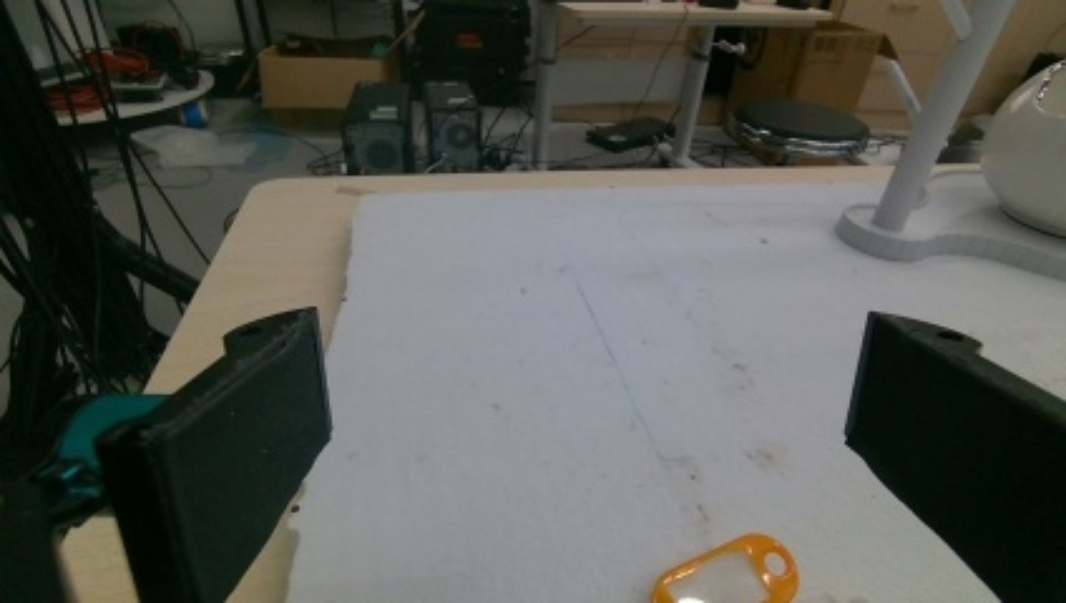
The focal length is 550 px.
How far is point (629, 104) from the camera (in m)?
2.518
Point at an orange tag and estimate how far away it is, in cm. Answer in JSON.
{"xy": [730, 571], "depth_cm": 17.1}
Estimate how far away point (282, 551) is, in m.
0.187
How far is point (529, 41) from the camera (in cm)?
248.5
